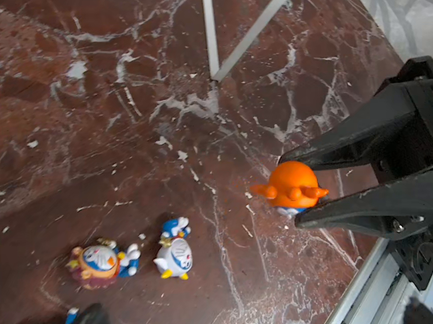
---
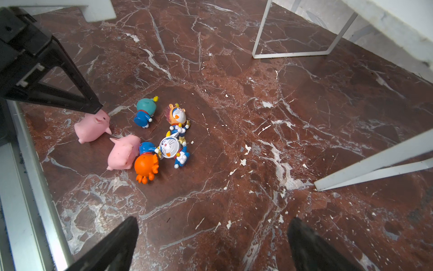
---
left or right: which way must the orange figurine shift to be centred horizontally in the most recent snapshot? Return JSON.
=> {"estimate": "right"}
